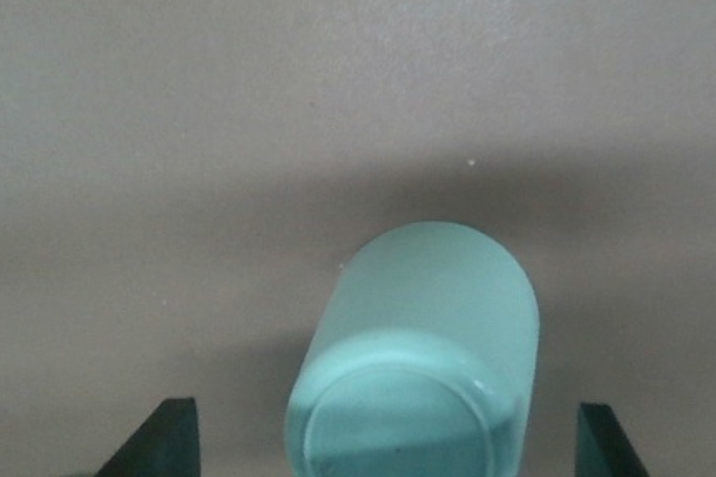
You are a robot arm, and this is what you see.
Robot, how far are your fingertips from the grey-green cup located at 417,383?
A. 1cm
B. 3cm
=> B. 3cm
